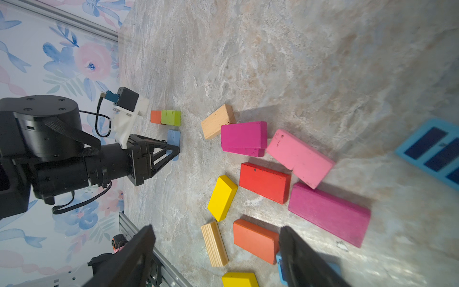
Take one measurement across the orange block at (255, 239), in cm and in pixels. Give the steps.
Physical size ≈ 3.4 cm
Endpoints: (250, 252), (261, 227)
Size in the image = √((261 - 250)² + (252 - 227)²) = 27 px
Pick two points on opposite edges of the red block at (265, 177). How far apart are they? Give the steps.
Physical size ≈ 3.2 cm
Endpoints: (260, 195), (268, 168)
Size in the image = √((268 - 260)² + (195 - 168)²) = 28 px
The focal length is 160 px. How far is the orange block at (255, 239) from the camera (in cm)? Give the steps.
Depth = focal length × physical size / size in the image = 160 × 3.4 / 27 = 20.1 cm
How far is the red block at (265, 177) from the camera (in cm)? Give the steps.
Depth = focal length × physical size / size in the image = 160 × 3.2 / 28 = 18.3 cm
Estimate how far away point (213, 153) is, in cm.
27.5
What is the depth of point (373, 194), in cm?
13.7
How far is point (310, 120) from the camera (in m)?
0.17
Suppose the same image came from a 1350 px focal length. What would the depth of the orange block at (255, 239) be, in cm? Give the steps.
Depth = focal length × physical size / size in the image = 1350 × 3.4 / 27 = 170.0 cm
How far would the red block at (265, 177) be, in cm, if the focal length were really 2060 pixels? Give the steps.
Depth = focal length × physical size / size in the image = 2060 × 3.2 / 28 = 235.4 cm
